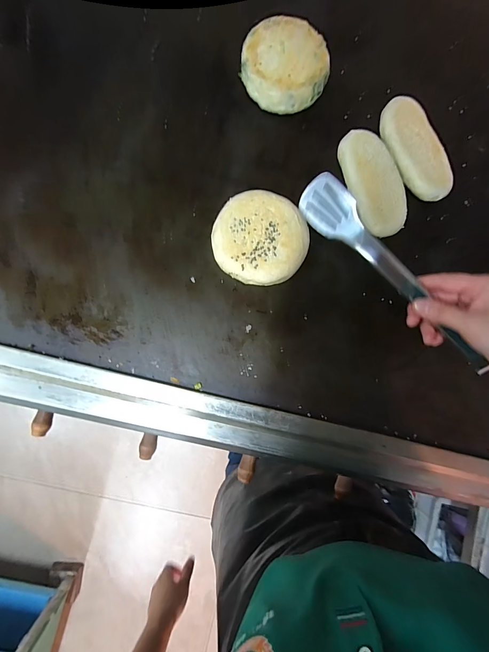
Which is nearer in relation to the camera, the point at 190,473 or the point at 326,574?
the point at 326,574

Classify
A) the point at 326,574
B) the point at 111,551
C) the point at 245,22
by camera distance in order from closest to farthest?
the point at 326,574 → the point at 245,22 → the point at 111,551

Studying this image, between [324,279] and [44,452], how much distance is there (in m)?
1.376

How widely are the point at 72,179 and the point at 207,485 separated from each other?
1202 millimetres

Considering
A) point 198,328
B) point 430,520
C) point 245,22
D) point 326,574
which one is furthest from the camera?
point 430,520

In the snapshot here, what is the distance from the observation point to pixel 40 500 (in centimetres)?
125.3

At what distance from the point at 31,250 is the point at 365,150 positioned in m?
0.451

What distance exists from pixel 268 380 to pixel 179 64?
44.8 centimetres

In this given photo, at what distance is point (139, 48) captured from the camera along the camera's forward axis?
42.4 centimetres

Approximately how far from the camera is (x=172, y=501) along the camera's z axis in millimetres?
1272

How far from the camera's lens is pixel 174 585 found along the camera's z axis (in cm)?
55.0

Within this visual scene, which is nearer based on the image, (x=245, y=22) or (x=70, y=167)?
(x=70, y=167)

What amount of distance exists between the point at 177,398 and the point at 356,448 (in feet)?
0.782

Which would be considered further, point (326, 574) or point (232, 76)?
point (232, 76)

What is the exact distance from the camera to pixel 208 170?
41.7cm

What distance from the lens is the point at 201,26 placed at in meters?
0.437

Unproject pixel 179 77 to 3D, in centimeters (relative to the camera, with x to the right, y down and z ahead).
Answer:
(-8.9, -34.0, 42.2)

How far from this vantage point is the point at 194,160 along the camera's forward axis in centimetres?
41.5

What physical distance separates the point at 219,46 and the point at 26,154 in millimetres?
302

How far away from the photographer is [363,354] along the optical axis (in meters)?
0.416

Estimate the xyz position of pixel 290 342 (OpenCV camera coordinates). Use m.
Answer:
(0.061, 0.021, 0.406)

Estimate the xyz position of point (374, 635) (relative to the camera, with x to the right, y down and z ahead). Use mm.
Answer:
(85, 202, 202)

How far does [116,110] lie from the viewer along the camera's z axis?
1.355 feet
